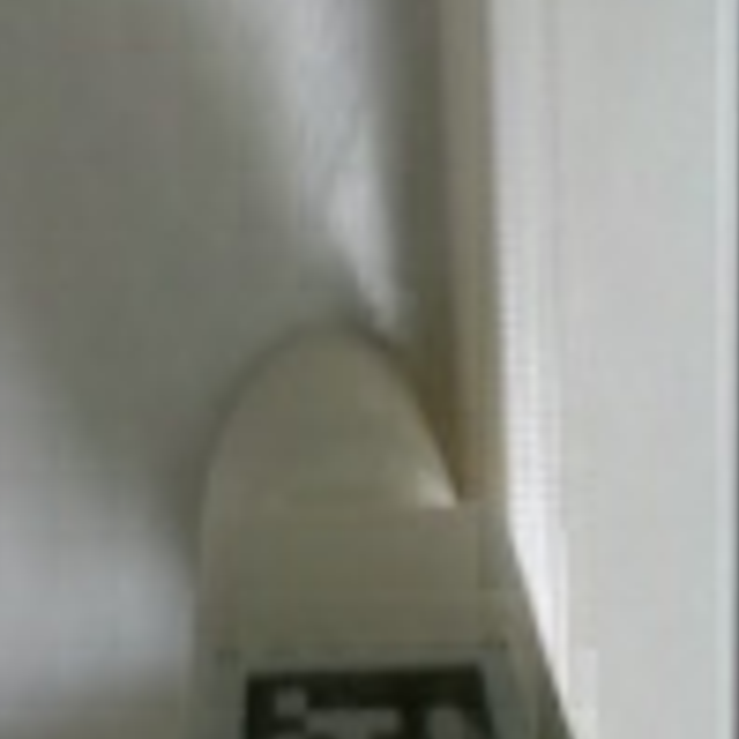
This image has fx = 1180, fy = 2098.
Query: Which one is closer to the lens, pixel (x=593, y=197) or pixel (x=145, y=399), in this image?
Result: pixel (x=593, y=197)
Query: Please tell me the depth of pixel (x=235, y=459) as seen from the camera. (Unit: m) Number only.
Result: 0.141
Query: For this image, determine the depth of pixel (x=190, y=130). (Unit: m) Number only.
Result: 0.143
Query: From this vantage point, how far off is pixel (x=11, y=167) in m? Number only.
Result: 0.139
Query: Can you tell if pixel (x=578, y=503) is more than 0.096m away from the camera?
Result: Yep.
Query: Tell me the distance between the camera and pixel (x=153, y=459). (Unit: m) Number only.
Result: 0.148
